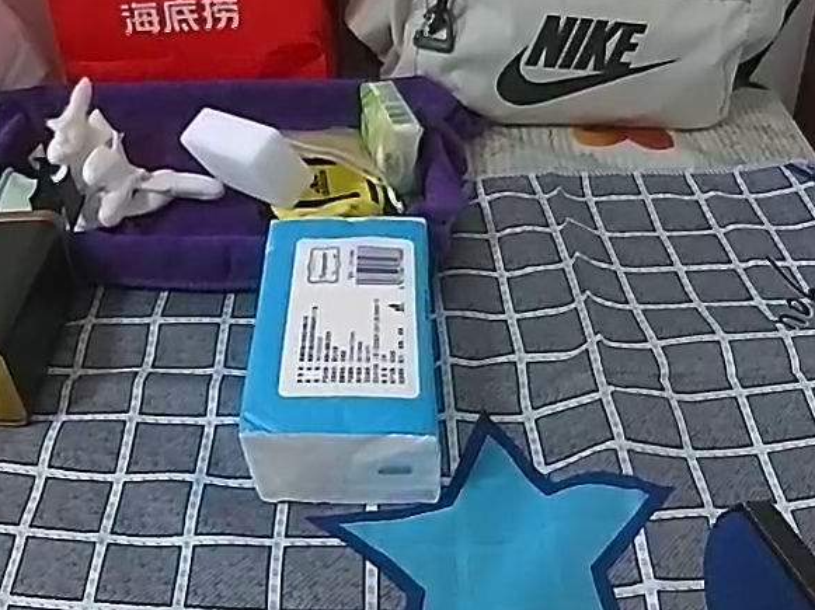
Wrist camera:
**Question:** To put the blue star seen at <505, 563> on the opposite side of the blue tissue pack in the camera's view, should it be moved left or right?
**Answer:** left

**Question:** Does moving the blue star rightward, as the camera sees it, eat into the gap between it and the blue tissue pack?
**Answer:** no

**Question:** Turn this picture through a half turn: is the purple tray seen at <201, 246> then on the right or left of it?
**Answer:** right

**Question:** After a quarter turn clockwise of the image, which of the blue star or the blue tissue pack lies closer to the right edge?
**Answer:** the blue tissue pack

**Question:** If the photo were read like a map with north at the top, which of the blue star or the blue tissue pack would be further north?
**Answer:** the blue tissue pack

